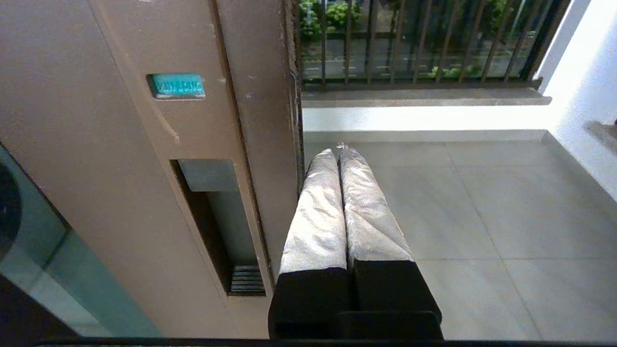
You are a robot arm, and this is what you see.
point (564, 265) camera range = 47.9 in
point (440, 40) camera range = 67.1 in
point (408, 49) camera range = 68.8 in
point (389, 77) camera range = 72.5 in
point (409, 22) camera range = 65.1 in
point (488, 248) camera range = 50.6 in
